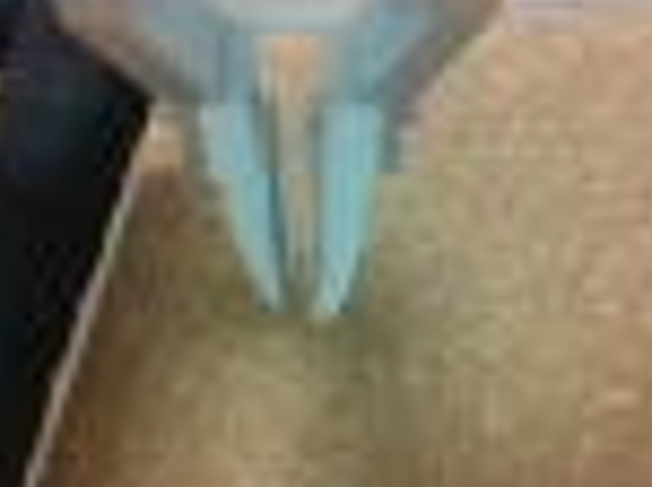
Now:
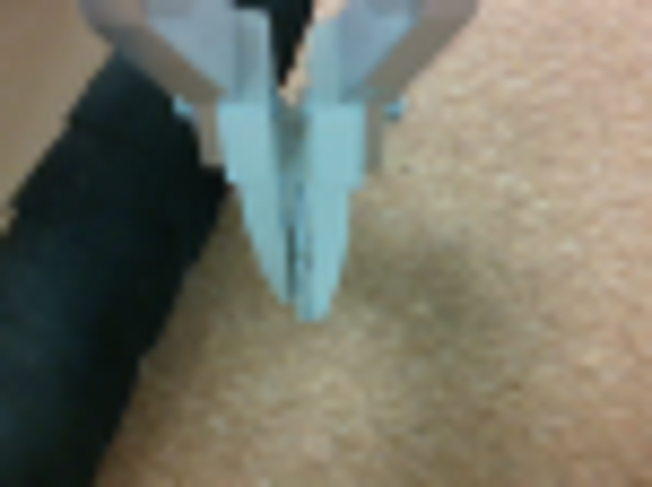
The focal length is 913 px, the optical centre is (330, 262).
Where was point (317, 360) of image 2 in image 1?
hidden
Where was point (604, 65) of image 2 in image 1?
[286, 94]
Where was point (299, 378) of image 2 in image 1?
hidden
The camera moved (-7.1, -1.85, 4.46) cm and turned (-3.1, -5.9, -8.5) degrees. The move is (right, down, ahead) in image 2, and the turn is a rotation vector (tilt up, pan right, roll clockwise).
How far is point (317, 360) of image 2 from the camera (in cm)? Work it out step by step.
Match in image 1: hidden, so can't triangulate
Depth ≈ 30.6 cm
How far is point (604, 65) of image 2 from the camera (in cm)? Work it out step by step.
Match in image 1: (286, 94)
Lens distortion: small
Without the rotation = (286, 94) rotated by (3.1, 5.9, 8.5) degrees = (409, 44)
Shift in x = 409 - 604 = -195 px
Pixels from centre = 409 - 330 = 79 px
Depth = (focal length * move right - pixels from centre * move ahead) / shift = (913 * (-7.1) - 79 * 4.46) / (-195) = (-6482.3 - 352.34) / (-195) = -6834.64 / (-195) = 35.0 cm
